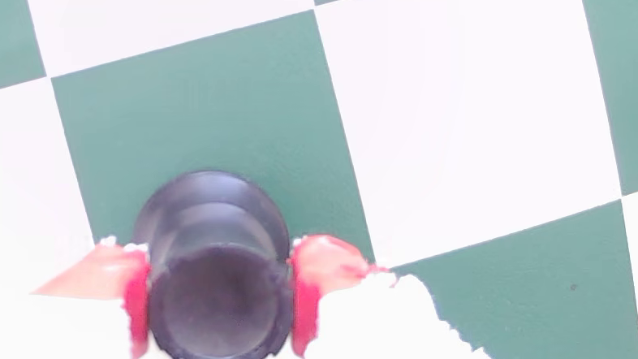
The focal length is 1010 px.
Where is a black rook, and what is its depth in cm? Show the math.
Location: (211, 278)
Edge pixels: (147, 286), (291, 263)
Span in pixels = √((291 − 147)² + (286 − 263)²) = 146 px
Real span ≈ 1.6 cm
Depth = focal length × real span / span in pixels = 1010 × 1.6 / 146 = 11.1 cm
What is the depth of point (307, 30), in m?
0.136
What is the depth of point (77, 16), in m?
0.138
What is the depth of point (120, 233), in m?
0.138
